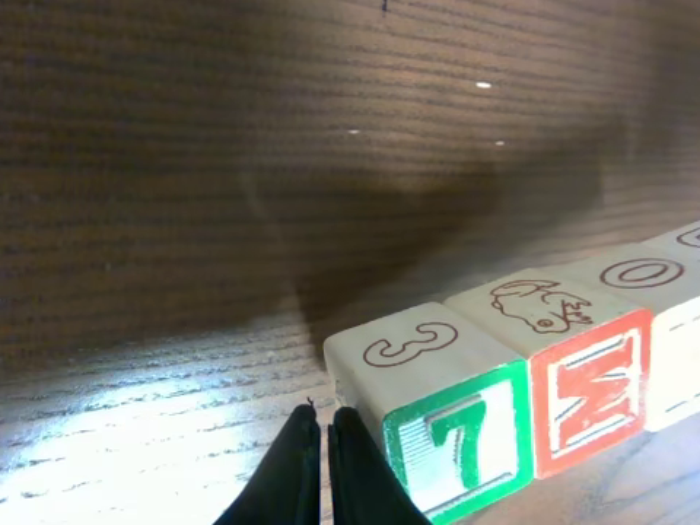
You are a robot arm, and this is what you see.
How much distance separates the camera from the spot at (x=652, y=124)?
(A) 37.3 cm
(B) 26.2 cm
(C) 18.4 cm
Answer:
C
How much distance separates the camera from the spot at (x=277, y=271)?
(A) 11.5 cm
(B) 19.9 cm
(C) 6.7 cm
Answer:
A
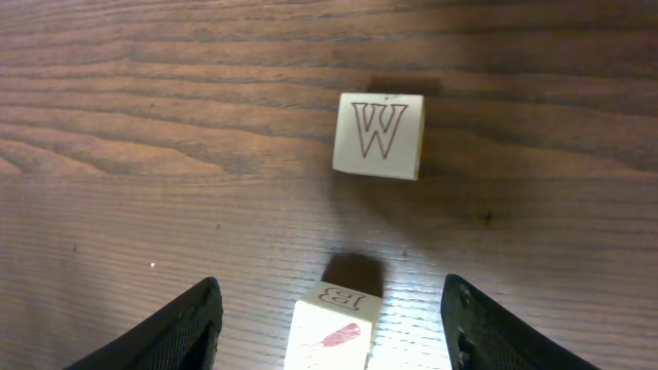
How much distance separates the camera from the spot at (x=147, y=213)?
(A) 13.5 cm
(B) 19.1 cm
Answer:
B
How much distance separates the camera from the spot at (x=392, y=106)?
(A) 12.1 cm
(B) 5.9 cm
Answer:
A
